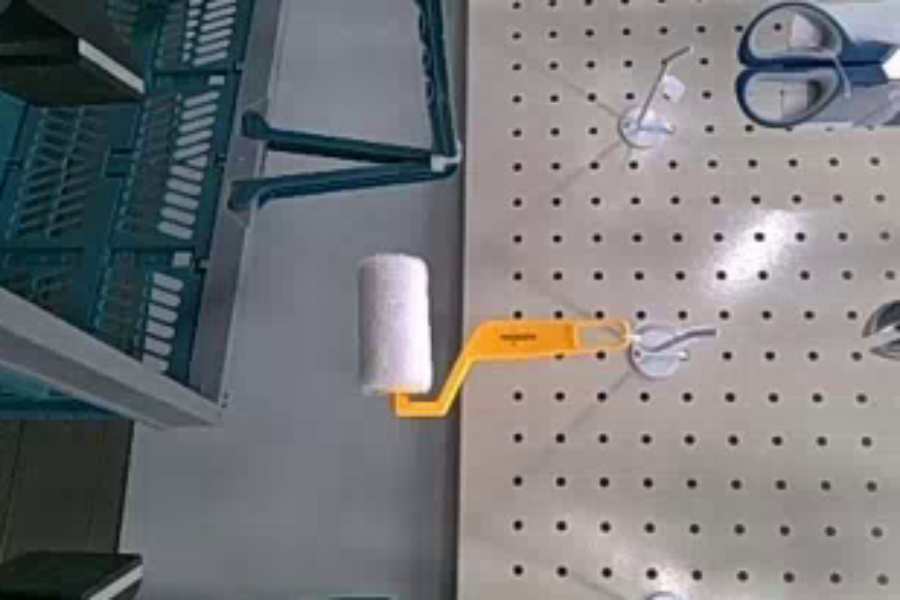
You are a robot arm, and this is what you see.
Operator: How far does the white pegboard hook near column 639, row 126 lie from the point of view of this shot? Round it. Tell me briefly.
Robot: Its depth is about 48 centimeters.
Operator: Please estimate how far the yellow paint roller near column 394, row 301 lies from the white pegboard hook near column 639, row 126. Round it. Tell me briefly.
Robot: Best guess: 25 centimeters.
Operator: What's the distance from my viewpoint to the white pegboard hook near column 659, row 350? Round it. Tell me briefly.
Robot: 44 centimeters.
